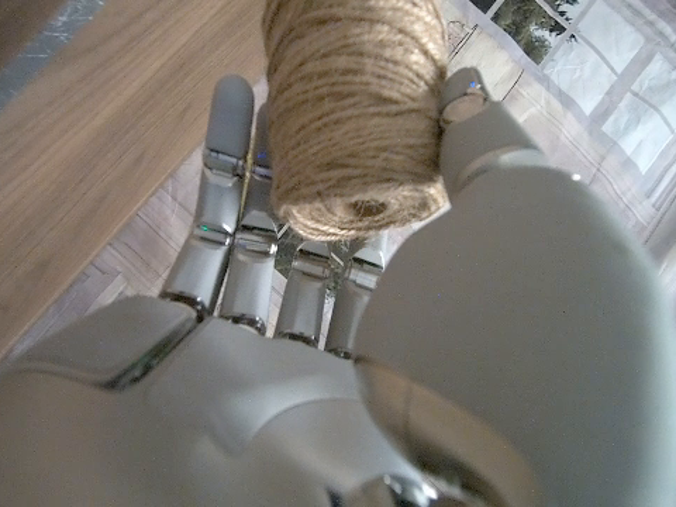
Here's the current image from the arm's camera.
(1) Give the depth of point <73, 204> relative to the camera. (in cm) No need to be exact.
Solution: 34 centimeters
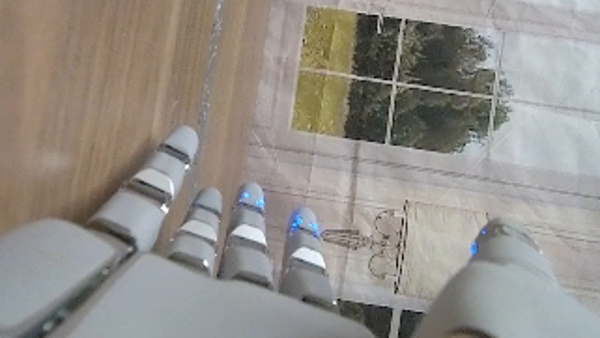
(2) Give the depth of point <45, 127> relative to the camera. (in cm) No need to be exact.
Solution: 11 centimeters
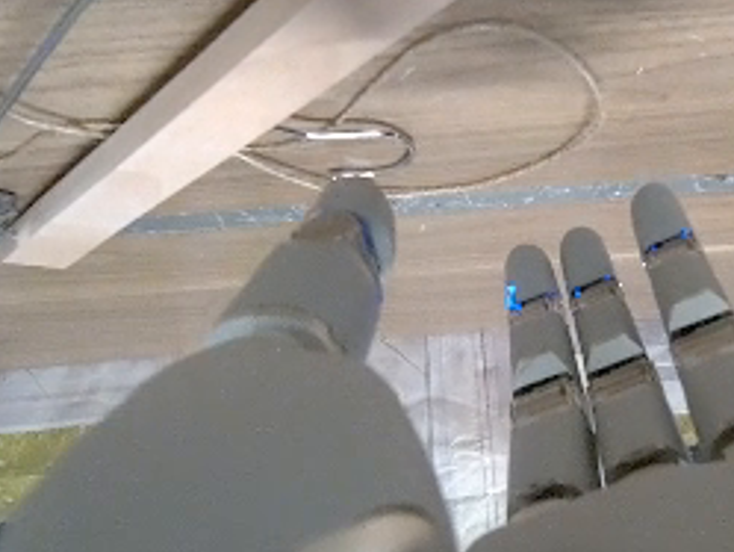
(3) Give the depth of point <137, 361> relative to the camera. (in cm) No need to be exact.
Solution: 63 centimeters
